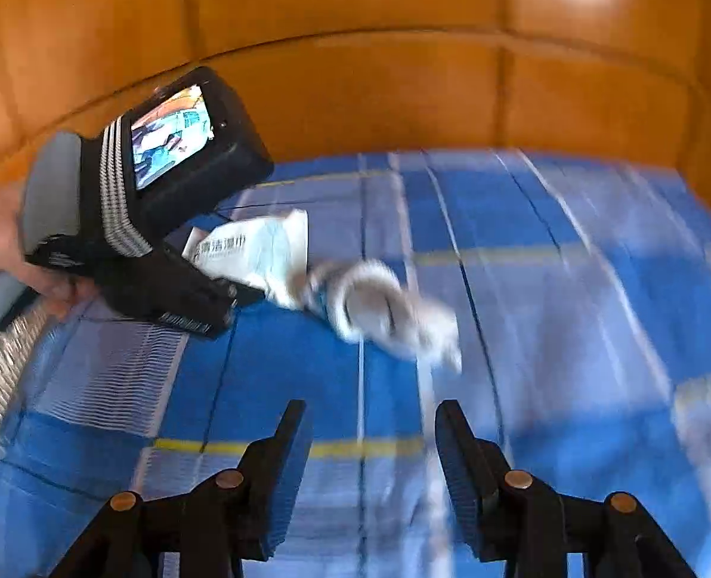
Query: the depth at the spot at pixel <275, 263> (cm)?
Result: 27.4 centimetres or so.
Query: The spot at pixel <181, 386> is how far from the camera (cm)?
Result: Roughly 22.9 centimetres.
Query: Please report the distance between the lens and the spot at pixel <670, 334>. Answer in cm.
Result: Looks like 21.1 centimetres.
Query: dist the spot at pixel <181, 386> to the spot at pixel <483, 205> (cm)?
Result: It's about 31.8 centimetres.
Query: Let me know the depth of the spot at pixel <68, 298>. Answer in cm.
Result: Somewhere near 11.8 centimetres.
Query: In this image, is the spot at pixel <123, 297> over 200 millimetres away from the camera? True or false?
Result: False
